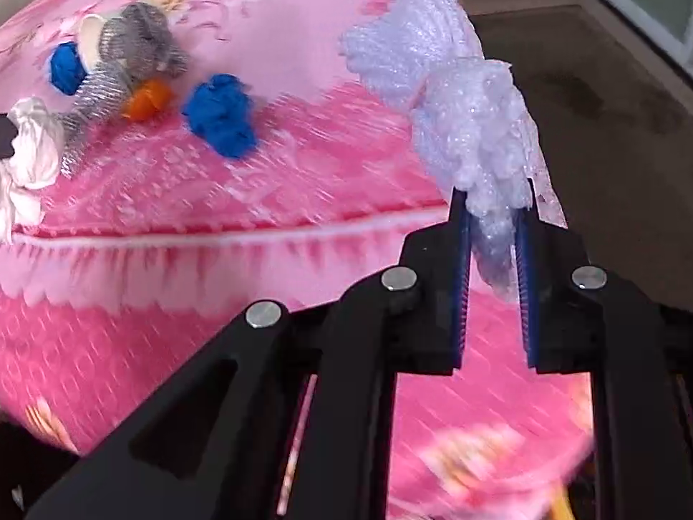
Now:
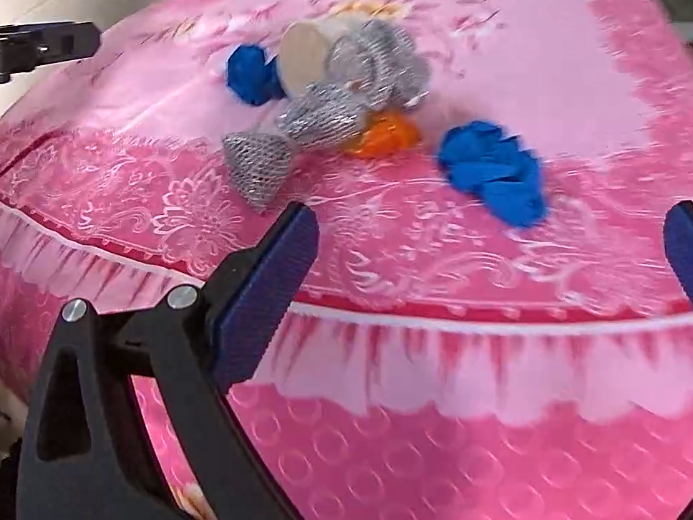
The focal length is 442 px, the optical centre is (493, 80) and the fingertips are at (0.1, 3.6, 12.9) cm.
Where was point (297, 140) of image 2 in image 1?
[88, 115]
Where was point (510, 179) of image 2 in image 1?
[221, 117]
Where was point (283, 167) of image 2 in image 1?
[81, 138]
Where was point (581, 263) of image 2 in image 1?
[276, 184]
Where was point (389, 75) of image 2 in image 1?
[149, 48]
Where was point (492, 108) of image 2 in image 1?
[242, 63]
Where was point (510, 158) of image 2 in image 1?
[223, 100]
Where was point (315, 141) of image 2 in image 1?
[101, 113]
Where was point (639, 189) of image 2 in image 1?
[342, 116]
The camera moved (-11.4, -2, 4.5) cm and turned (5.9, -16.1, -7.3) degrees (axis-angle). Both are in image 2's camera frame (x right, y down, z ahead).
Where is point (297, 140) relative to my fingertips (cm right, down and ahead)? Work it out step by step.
Same point in image 1: (88, 115)
Lens distortion: too large to triangulate
Depth by eye ≈ 26.2 cm
Right of the camera ≈ -12.6 cm
Down from the camera ≈ 3.9 cm
From the fingertips = (right, down, depth) − fingertips = (-12.6, 3.9, 26.2) − (0.1, 3.6, 12.9) = (-12.7, 0.3, 13.3) cm
Would the fingertips close on that exact spot? no
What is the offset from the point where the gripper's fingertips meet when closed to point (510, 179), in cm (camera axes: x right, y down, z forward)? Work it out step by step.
Same point in image 1: (221, 117)
Lens distortion: too large to triangulate
Depth by eye ≈ 24.0 cm
Right of the camera = (x − centre x) × depth / focal length = (510 − 493) × 24.0 / 442 = 0.9 cm
Down from the camera = (y − centre y) × depth / focal length = (179 − 80) × 24.0 / 442 = 5.4 cm
From the fingertips = (right, down, depth) − fingertips = (0.9, 5.4, 24.0) − (0.1, 3.6, 12.9) = (0.8, 1.8, 11.1) cm
Would the fingertips close on that exact spot? no
